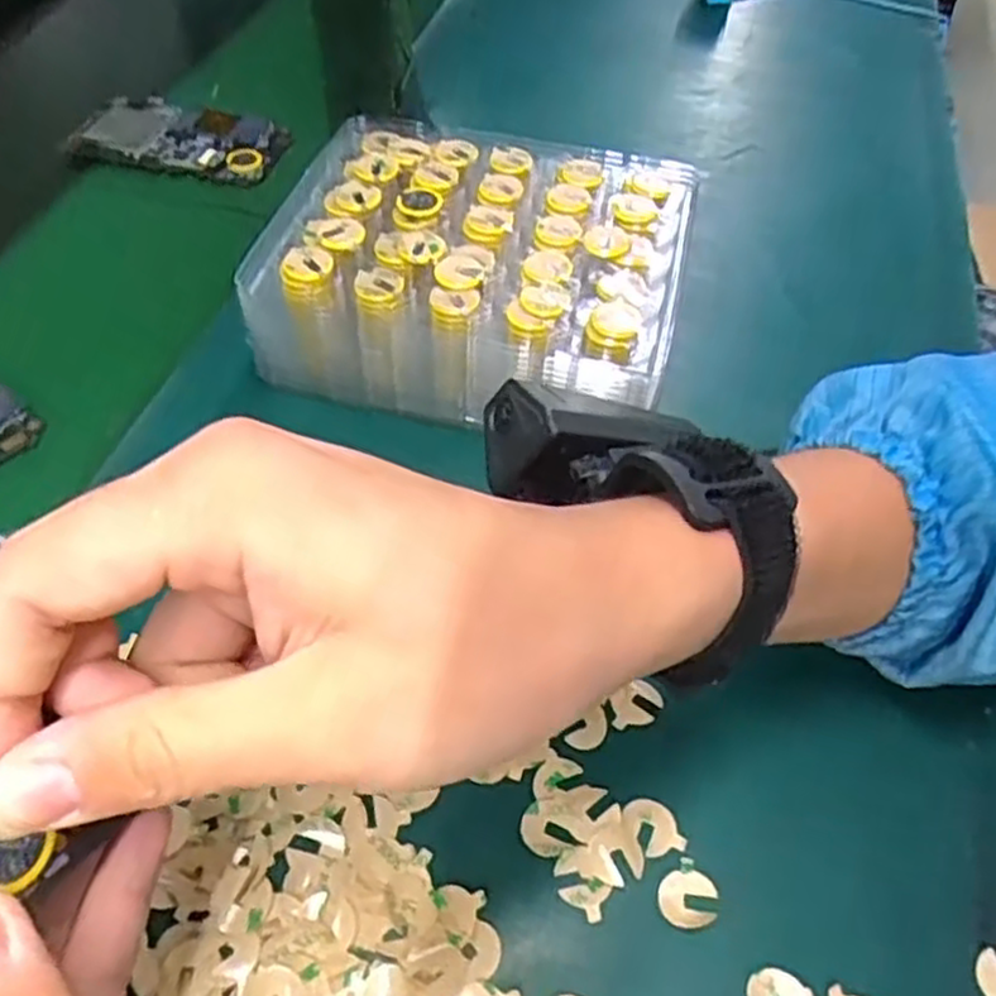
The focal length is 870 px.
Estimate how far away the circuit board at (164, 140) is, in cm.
51.7
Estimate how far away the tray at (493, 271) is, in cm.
39.6
